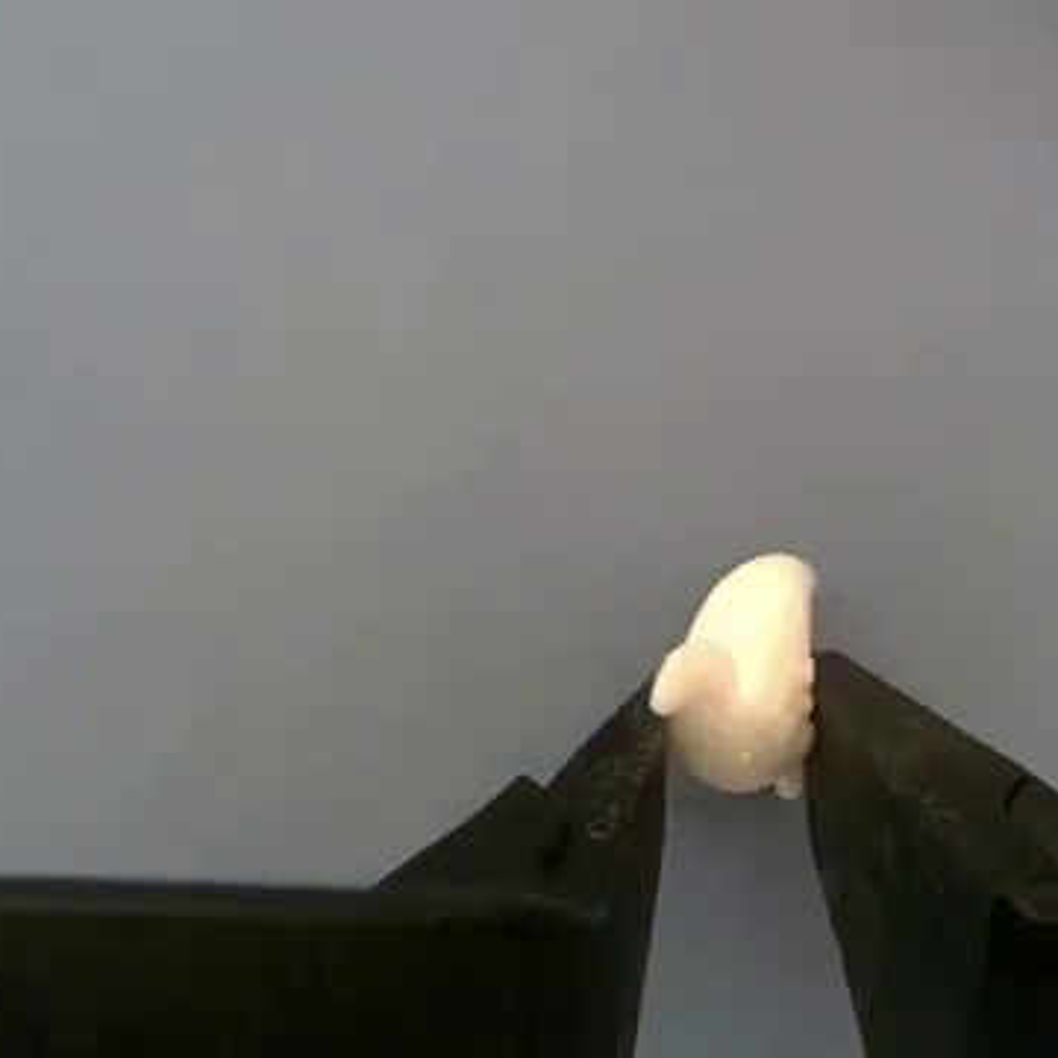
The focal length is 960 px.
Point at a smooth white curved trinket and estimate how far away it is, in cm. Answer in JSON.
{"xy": [736, 677], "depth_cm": 10.3}
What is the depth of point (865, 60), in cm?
14.1
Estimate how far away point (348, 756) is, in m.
0.115
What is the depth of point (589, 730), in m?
0.116
